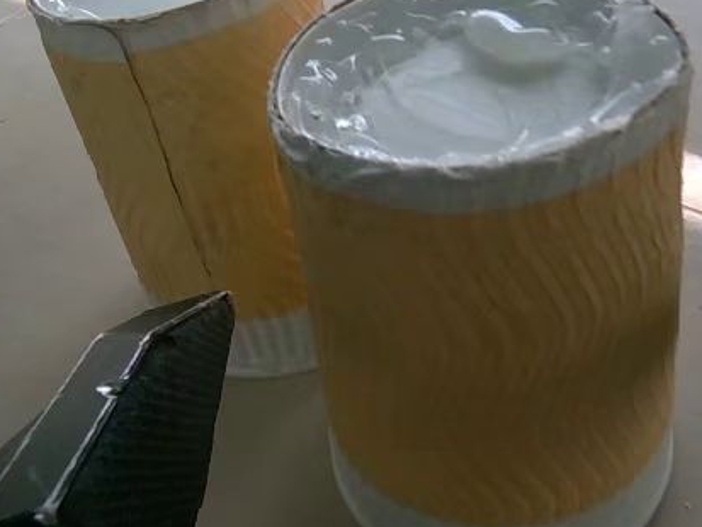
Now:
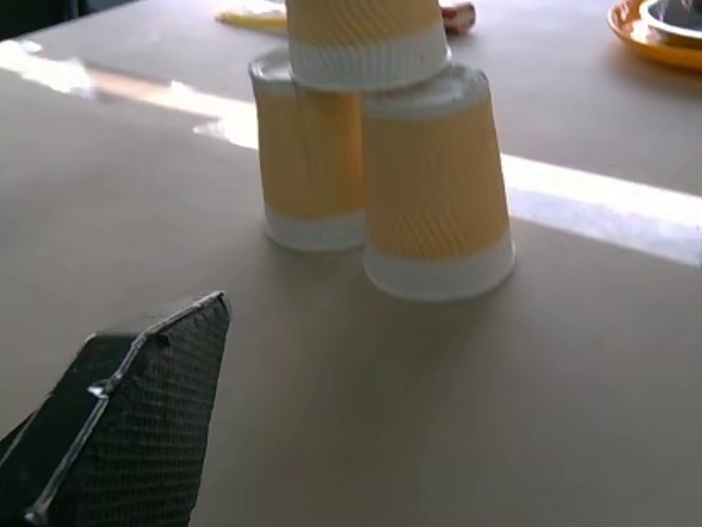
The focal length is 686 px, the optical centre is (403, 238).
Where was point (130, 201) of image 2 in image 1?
out of view
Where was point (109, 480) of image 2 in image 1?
on the gripper
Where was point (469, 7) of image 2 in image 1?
out of view
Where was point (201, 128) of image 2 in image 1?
hidden
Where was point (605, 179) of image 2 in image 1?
out of view
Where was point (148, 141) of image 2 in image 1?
[6, 85]
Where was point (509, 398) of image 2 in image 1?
out of view
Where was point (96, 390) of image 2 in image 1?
on the gripper
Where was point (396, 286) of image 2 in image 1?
out of view
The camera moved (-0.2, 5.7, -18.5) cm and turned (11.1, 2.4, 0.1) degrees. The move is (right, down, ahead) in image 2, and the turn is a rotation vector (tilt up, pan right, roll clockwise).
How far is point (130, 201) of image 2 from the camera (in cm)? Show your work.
In image 1: out of view, so can't triangulate
Estimated depth ≈ 39.5 cm
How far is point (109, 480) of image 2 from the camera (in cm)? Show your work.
In image 1: it moves with the camera, so can't triangulate
Estimated depth ≈ 6.5 cm
